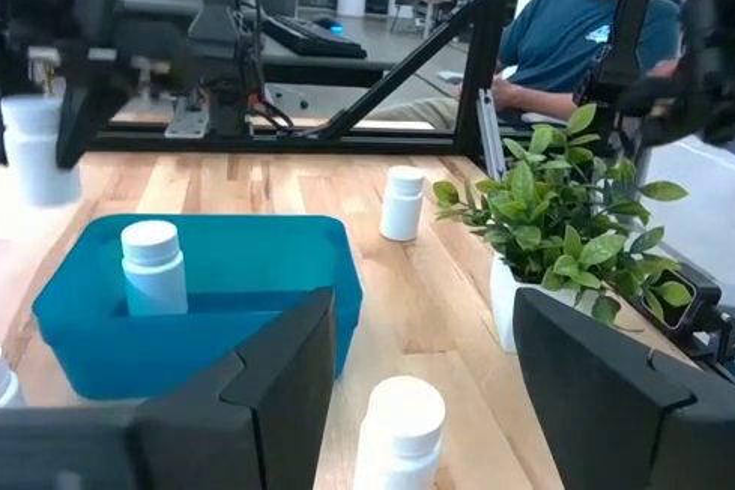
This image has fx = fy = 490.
Before I do anything, I need to know how wide the white cap at 403,421 is.
[A] 6.4 centimetres
[B] 3.5 centimetres

[B]

Which is farther from the spot the photo was taken from, the white cap at 403,421 or the teal shirt at 556,33?
[A] the white cap
[B] the teal shirt

[B]

